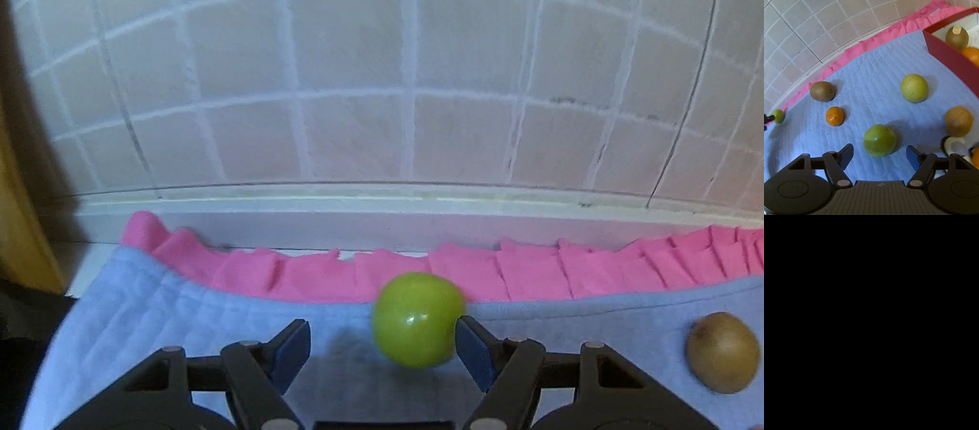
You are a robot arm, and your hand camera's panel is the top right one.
| the green apple @ (879, 140) grip opening | 4.6 centimeters |
